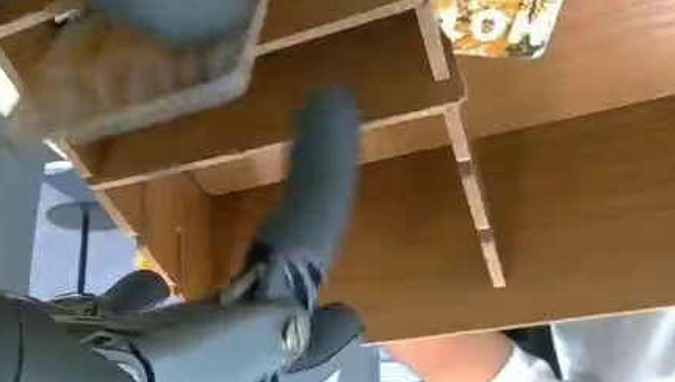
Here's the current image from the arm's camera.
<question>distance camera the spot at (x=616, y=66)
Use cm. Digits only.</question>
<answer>22</answer>
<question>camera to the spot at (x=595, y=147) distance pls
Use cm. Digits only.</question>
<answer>23</answer>
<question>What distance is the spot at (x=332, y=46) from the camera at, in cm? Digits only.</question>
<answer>18</answer>
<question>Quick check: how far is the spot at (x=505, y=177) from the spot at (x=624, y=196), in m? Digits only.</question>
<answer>0.03</answer>
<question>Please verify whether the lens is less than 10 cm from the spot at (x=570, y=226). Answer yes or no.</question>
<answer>no</answer>
